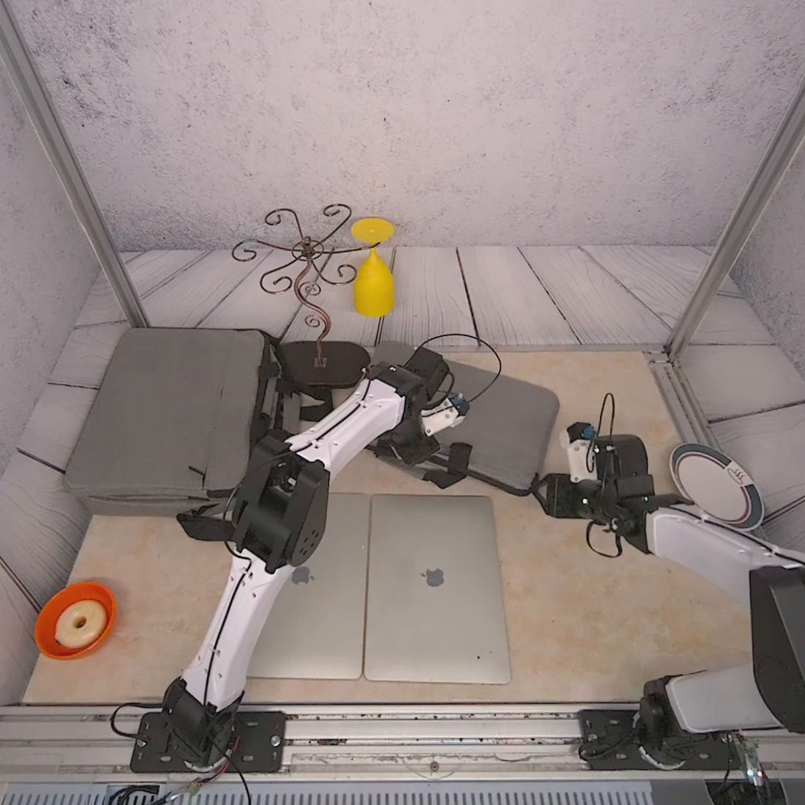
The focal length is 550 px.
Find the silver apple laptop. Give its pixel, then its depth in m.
(313, 625), 1.131 m
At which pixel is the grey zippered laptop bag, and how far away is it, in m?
(176, 418), 1.014 m
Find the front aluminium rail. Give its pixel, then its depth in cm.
(512, 741), 75.8 cm
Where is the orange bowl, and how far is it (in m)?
(46, 618), 0.817 m
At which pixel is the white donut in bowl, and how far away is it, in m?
(79, 625), 0.817 m
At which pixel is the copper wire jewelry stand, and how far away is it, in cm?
(319, 362), 118.8 cm
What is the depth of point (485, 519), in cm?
95.7
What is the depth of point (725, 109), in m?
0.886
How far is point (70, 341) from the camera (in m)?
0.957
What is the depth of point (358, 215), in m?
1.025
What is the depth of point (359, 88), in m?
0.867
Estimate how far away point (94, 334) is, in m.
1.043
